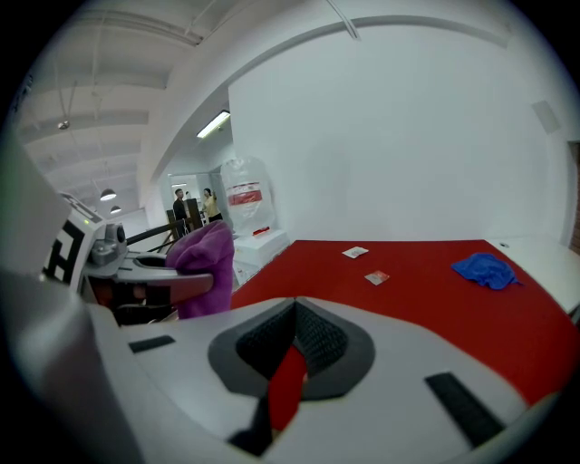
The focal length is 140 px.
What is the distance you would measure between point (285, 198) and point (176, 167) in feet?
15.193

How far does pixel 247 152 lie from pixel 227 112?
8.417ft

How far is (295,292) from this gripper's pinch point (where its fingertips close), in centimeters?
38.3

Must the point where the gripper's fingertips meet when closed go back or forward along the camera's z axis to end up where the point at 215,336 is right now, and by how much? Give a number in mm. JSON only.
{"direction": "back", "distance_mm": 59}

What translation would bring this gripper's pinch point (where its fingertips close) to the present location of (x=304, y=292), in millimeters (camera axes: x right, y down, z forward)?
(48, 160, 340)

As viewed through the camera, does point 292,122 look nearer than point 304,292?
No

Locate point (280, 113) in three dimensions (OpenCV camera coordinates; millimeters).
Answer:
(-74, -742, 711)

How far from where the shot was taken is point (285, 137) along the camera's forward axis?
0.751 meters

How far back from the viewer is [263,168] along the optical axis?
76.9cm

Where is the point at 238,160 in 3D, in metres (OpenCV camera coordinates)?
(-0.287, -0.376, 0.663)

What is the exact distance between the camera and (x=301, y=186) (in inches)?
31.83

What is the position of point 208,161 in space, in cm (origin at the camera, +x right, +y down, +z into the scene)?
(-273.5, -226.6, 381.7)

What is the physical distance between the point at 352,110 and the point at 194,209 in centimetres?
215.0

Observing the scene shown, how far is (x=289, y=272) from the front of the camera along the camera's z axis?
1.909 feet

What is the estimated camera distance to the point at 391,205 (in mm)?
606

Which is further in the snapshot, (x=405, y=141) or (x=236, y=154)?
(x=236, y=154)

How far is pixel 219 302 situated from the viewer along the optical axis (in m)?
0.144

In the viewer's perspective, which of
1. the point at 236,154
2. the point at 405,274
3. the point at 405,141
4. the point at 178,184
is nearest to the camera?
the point at 405,274

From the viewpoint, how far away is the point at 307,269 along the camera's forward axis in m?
0.580

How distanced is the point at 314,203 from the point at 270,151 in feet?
1.496

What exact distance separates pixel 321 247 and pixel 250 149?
84.1 centimetres

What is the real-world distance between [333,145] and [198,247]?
77.8 cm

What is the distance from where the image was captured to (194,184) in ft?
13.022

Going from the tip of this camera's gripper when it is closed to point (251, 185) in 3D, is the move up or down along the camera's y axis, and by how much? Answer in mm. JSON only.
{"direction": "up", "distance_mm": 295}

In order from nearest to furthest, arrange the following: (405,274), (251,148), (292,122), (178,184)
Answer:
(405,274) < (292,122) < (251,148) < (178,184)

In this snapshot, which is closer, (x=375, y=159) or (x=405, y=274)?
(x=405, y=274)

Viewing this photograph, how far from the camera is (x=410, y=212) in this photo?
56.7 cm
